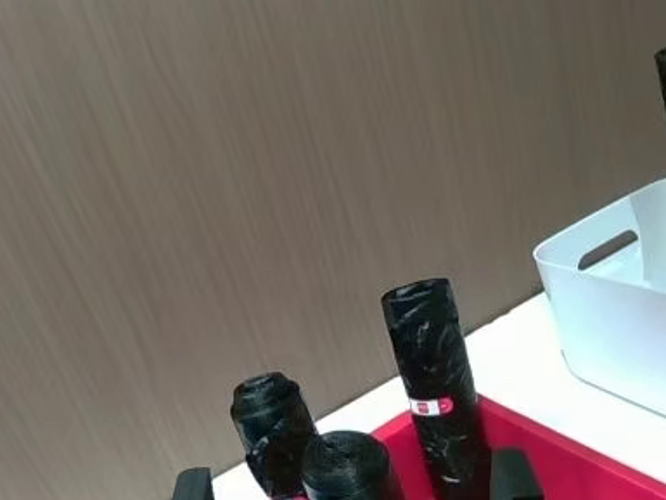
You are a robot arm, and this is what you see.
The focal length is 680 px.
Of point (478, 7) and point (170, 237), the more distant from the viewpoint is point (478, 7).
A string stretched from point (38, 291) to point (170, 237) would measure 10.6 centimeters.
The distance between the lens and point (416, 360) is 42.9 centimeters.
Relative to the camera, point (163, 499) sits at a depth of 58.2 centimeters.
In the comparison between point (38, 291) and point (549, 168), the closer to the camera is point (38, 291).
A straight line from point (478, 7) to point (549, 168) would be 18.5 centimeters long.
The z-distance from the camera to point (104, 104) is 50.5 centimeters.
